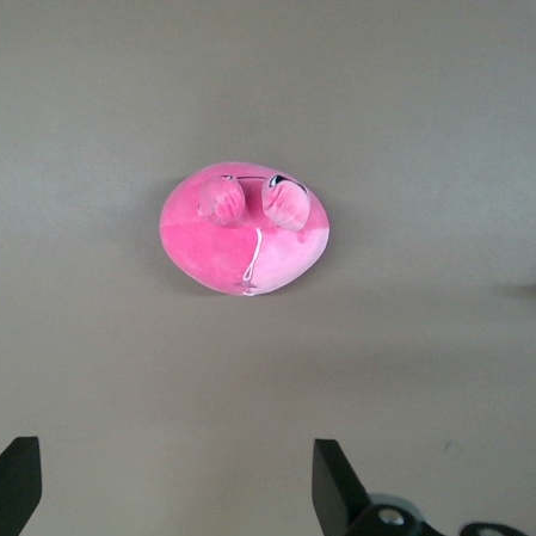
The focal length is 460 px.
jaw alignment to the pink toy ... 4.7 centimeters to the right and 10.0 centimeters up
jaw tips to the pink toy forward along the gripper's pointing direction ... 31.2 centimeters
